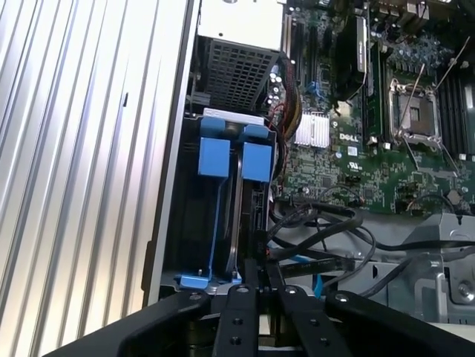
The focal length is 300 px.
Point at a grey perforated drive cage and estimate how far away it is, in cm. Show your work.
Location: (240, 68)
Opposite edges: (209, 71), (265, 82)
Size in pixels = sqrt((265 - 209)^2 + (82 - 71)^2) = 57 px
Real size ≈ 4.9 cm
Distance = focal length * real size / size in pixels = 300 * 4.9 / 57 = 25.8 cm
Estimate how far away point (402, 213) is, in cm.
37.5
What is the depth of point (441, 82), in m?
0.423
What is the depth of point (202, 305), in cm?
9.9
